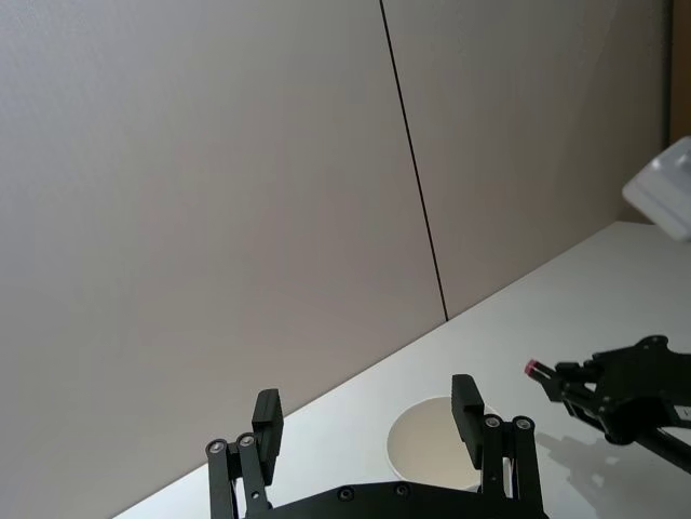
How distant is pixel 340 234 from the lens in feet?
1.735

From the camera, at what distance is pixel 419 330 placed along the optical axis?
61.9 centimetres

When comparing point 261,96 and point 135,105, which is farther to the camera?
point 261,96

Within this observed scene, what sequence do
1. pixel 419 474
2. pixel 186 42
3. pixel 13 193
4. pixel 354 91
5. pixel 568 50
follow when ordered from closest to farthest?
pixel 419 474 → pixel 13 193 → pixel 186 42 → pixel 354 91 → pixel 568 50

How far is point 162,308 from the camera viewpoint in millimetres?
445

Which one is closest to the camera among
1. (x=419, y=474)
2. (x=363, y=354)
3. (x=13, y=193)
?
(x=419, y=474)

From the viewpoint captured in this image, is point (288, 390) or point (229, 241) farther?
point (288, 390)

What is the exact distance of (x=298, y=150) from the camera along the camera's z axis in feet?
1.586

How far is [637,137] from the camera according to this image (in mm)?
773

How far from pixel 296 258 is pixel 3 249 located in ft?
0.912

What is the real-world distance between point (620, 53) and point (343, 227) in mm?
576

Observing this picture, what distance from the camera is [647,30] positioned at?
719 mm

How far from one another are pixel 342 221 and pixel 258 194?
0.364 ft

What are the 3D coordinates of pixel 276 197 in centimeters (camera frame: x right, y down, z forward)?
(-7.9, -6.3, 48.1)

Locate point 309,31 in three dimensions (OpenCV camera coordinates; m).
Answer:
(-0.041, -0.241, 0.462)

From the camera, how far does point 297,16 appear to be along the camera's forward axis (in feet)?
1.484

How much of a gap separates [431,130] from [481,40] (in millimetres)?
142

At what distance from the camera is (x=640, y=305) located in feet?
1.886

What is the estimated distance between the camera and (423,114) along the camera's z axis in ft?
1.812

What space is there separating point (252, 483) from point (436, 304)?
51.0 centimetres

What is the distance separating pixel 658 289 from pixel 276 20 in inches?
24.18

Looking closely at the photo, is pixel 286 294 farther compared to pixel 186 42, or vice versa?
pixel 286 294

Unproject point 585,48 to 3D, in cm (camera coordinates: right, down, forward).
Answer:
(37.5, -32.2, 66.2)
